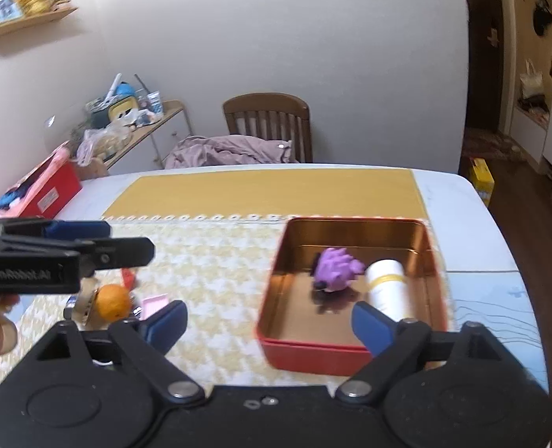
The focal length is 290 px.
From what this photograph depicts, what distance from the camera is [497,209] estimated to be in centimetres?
147.5

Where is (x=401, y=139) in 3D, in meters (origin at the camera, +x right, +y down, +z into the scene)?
(0.560, -0.383, 1.191)

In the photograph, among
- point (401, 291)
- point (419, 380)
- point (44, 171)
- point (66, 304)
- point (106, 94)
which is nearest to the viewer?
point (419, 380)

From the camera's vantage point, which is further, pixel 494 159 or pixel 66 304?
pixel 494 159

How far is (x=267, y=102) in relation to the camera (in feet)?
3.72

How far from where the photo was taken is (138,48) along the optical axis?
43.68 inches

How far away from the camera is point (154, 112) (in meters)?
1.14

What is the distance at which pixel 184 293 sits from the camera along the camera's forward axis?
15.53 inches

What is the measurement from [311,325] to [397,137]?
44.11 inches

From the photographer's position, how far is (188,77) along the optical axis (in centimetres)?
119.1

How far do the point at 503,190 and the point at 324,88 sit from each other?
1.54m

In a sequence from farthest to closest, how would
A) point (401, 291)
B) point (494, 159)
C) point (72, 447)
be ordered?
1. point (494, 159)
2. point (401, 291)
3. point (72, 447)

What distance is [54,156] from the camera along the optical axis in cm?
67.4

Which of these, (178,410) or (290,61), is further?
(290,61)

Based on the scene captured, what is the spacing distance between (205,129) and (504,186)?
80.28 inches

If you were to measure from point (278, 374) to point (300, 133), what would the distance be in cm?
100.0

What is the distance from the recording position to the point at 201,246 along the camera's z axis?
0.47 meters

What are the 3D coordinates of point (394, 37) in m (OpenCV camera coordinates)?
(0.474, -0.748, 0.924)

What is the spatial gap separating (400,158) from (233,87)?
82.2cm

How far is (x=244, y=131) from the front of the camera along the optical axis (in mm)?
1311

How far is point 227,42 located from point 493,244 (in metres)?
1.20

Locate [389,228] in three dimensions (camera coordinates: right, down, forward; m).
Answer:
(0.148, 0.005, 0.364)

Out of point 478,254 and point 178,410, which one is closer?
point 178,410
